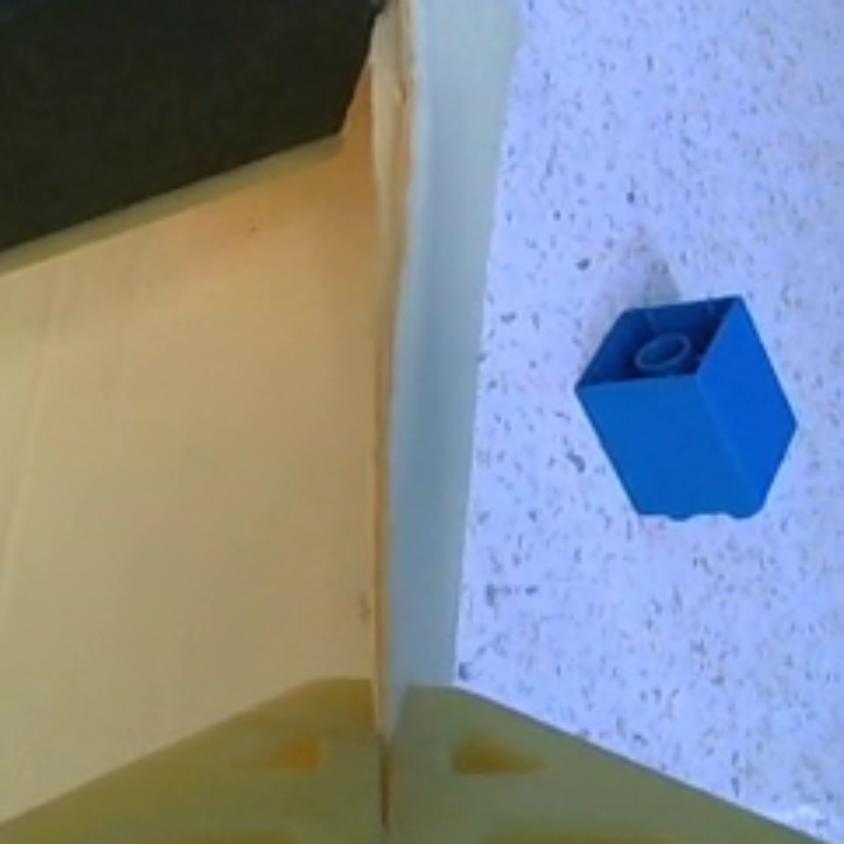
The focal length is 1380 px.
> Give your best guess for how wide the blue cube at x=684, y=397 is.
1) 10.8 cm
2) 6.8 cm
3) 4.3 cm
3) 4.3 cm
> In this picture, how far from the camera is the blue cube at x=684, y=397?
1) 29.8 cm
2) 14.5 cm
1) 29.8 cm
